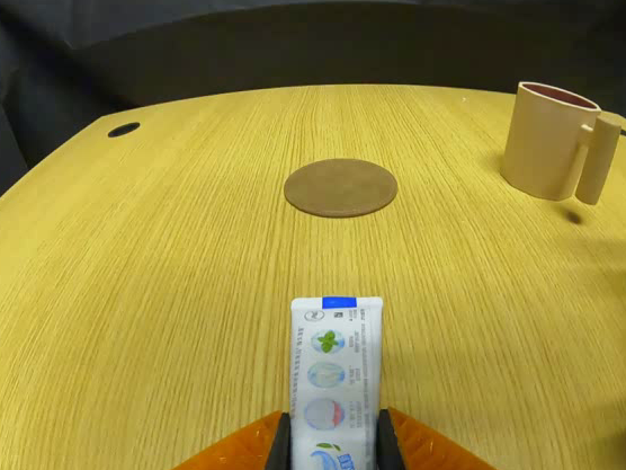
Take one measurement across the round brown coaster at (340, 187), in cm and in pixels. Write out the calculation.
True span: about 8.4 cm
Edge pixels: (284, 188), (398, 188)
Apparent span = 398 - 284 = 114 px
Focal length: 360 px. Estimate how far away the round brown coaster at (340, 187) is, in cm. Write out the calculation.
Distance from the camera = focal length * true span / apparent span = 360 * 8.4 / 114 = 26.5 cm
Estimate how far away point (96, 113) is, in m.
0.472
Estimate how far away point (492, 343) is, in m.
0.160
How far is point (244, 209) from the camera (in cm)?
23.8
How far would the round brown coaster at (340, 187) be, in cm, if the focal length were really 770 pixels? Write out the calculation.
Distance from the camera = focal length * true span / apparent span = 770 * 8.4 / 114 = 56.7 cm
